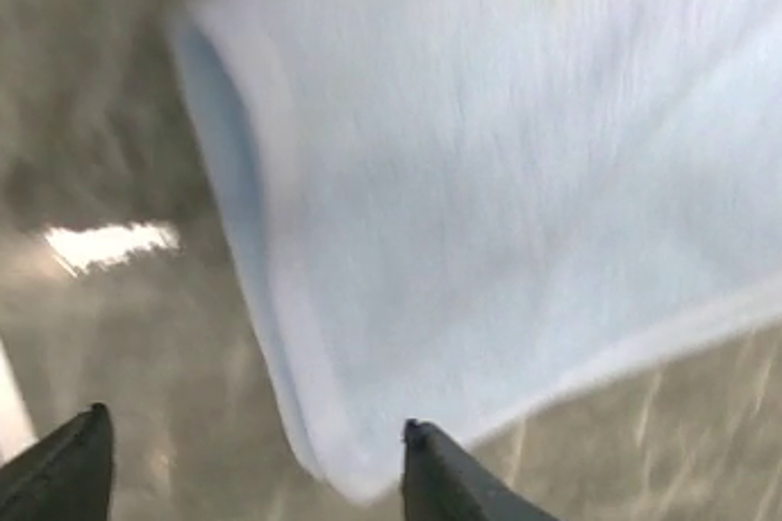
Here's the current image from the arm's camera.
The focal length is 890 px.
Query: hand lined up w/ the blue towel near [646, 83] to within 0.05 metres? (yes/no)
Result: No
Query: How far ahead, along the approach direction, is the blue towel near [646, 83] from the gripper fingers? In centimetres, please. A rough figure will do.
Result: 14 centimetres
